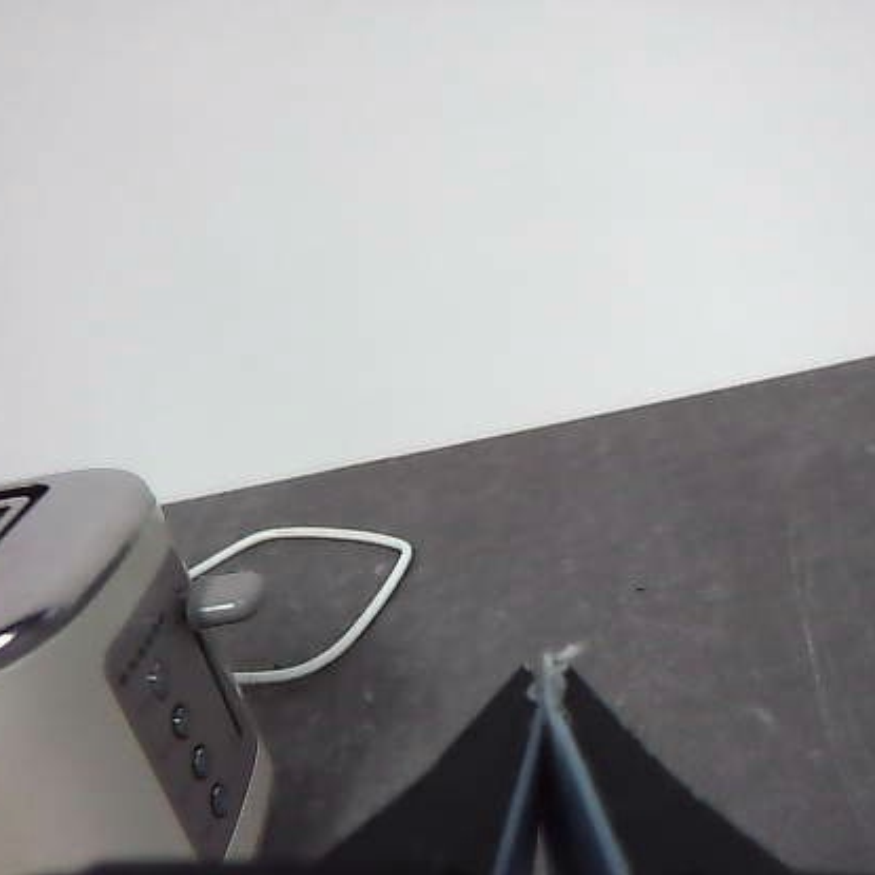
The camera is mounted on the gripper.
shift to point the gripper at the toaster at (60, 726): 0.162 metres left, 0.107 metres down
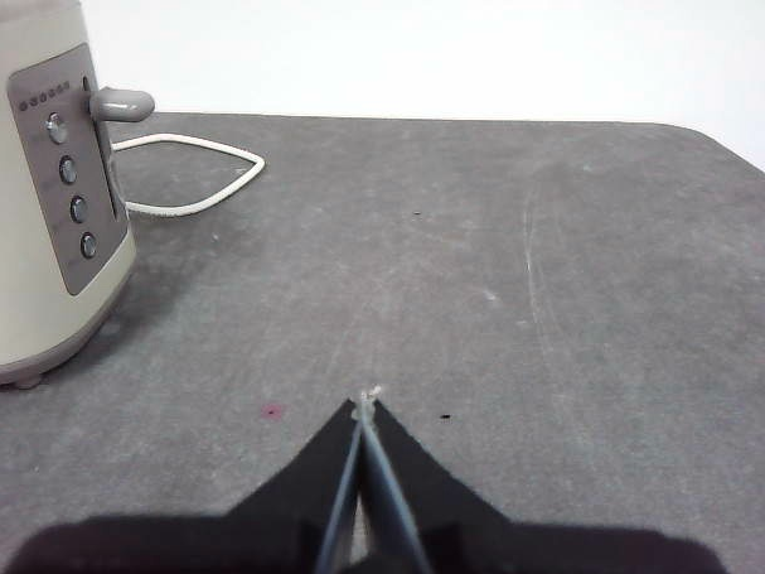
shift to point the gripper at the toaster at (47, 236): 0.152 metres left, 0.004 metres up
